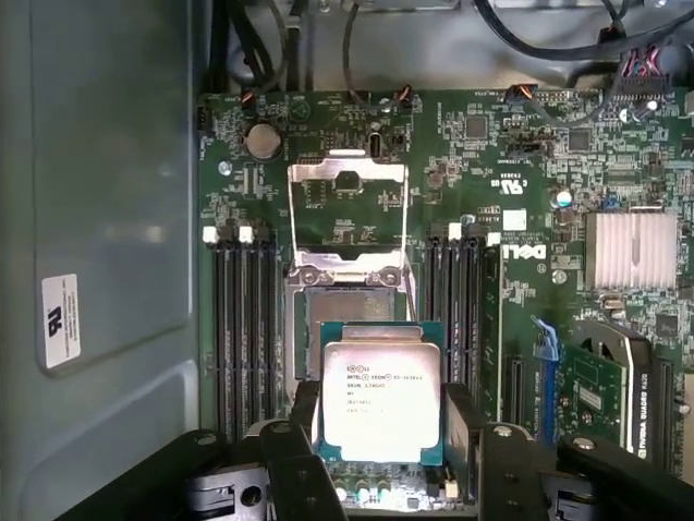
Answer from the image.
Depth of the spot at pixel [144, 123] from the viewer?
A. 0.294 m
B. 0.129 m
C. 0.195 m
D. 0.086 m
C. 0.195 m
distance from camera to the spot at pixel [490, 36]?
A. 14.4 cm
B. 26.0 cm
B. 26.0 cm
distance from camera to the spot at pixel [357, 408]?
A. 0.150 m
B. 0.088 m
A. 0.150 m
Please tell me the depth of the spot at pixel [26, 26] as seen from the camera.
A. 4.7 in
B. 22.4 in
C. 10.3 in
A. 4.7 in
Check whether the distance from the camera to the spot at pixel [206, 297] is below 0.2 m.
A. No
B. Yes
A. No
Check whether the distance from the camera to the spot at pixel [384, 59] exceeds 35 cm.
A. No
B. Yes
A. No
